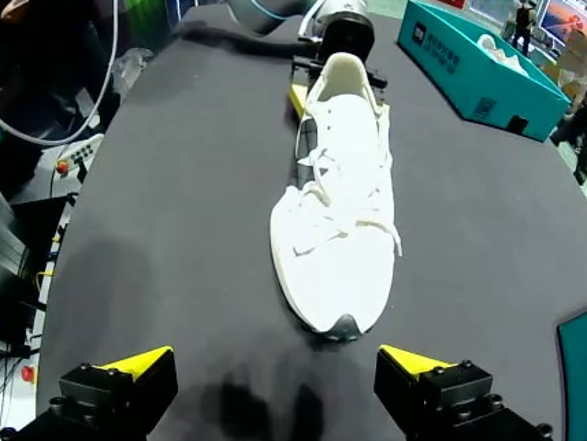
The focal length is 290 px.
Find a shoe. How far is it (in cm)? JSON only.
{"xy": [334, 240], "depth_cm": 21.7}
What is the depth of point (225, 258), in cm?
27.2
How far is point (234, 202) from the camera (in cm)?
30.4
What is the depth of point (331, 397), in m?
0.213
